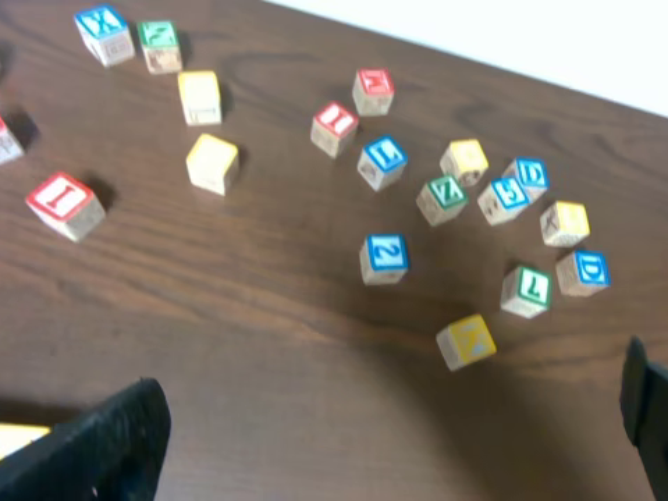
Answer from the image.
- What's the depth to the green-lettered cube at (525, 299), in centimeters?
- about 37.0 cm
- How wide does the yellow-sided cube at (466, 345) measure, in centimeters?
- about 3.9 cm
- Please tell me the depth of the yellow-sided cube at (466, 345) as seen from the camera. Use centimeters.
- about 34.0 cm
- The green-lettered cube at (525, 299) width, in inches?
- about 1.6 in
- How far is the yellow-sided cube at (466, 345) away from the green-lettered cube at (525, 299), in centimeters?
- about 6.9 cm
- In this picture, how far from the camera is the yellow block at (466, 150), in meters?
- about 0.422 m
